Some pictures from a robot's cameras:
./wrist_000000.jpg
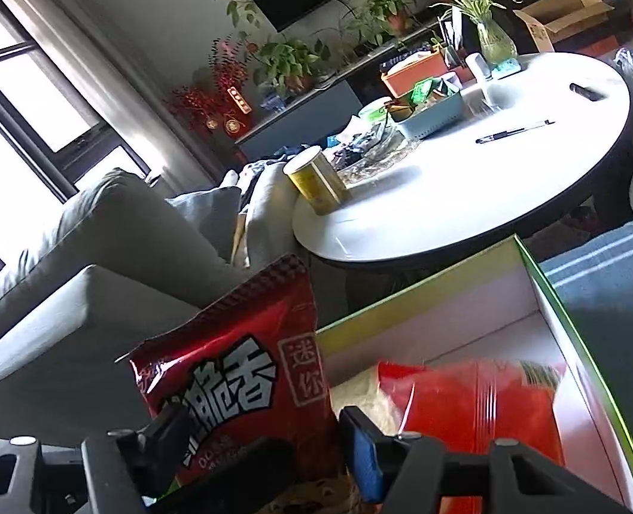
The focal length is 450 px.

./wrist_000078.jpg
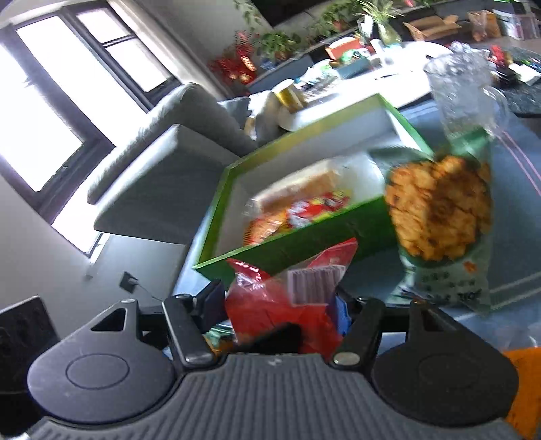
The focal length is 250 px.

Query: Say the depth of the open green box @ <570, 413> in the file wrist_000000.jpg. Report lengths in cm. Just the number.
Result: 21.9
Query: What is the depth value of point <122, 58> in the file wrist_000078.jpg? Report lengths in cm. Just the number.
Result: 149.1
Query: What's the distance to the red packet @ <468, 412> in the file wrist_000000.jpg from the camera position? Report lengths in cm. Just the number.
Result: 18.4
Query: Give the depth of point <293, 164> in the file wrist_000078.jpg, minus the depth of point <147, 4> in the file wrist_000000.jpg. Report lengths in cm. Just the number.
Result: -167.0
